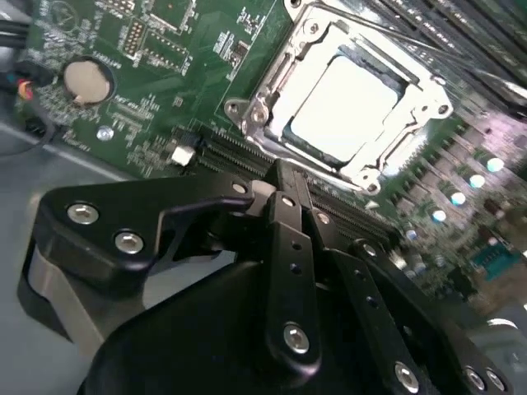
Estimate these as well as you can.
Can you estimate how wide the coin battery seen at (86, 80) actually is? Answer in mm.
About 23 mm
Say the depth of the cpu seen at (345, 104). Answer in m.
About 0.160 m
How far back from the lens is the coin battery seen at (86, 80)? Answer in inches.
About 6.0 in
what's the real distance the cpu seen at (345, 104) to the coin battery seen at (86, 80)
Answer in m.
About 0.124 m
